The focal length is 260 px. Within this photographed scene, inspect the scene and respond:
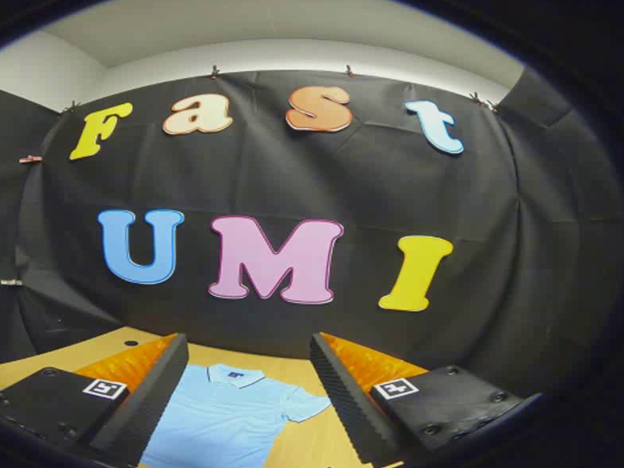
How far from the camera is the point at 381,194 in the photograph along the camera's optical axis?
711 mm

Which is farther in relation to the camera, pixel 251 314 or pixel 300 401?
pixel 251 314

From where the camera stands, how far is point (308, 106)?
686 mm

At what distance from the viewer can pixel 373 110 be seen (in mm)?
686

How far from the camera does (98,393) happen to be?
4.8 centimetres

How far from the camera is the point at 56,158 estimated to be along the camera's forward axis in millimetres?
557

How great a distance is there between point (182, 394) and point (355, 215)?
2.502 feet

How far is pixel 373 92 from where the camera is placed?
0.681 m

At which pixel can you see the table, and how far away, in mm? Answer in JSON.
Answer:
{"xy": [77, 354], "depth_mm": 504}

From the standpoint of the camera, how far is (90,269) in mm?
673

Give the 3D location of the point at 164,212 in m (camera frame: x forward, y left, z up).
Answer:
(0.683, 0.451, 0.077)

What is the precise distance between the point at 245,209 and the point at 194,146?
0.279m

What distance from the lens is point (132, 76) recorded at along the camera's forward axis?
2.722ft

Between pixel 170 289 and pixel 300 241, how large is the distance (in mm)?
470

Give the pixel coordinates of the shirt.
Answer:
[216,430]

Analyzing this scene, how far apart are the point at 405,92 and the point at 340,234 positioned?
0.581 m

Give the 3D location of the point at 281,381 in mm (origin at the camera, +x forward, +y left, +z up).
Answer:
(707, 68, -550)
